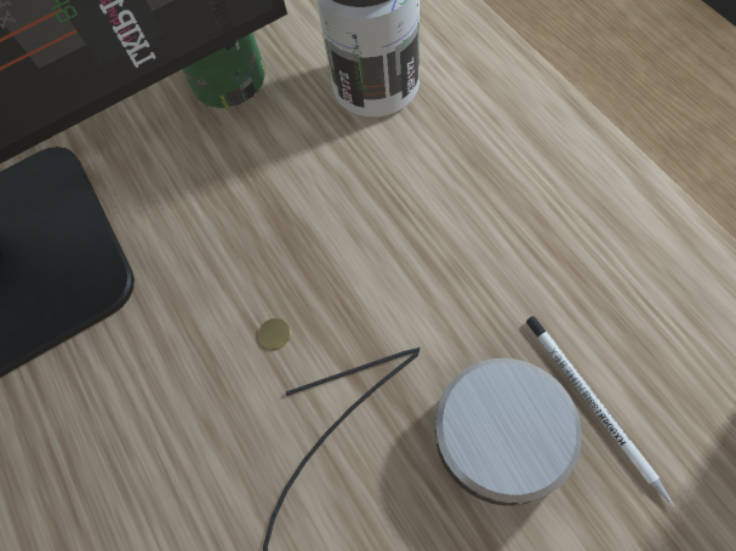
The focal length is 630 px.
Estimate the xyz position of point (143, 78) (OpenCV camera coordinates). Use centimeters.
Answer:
(-14.8, -13.0, 41.0)

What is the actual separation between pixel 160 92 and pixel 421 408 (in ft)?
1.158

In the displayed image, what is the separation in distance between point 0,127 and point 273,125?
8.19 inches

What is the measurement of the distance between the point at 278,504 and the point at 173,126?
320mm

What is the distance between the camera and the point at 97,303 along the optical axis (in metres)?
0.460

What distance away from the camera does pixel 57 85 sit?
0.379 m

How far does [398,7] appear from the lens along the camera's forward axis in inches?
16.38

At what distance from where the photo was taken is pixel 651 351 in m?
0.426

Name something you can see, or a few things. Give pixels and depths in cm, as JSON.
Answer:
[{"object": "can", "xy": [507, 431], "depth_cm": 37.9}, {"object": "pen", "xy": [598, 407], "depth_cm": 40.8}, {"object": "coin", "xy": [274, 333], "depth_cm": 44.9}]

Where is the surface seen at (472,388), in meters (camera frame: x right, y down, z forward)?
(0.063, 0.069, 0.390)

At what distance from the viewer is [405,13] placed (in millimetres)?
426

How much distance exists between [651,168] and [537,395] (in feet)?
0.686

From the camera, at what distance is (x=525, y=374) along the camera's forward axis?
39.1 cm

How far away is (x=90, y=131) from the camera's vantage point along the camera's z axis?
0.536 m

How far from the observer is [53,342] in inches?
17.82
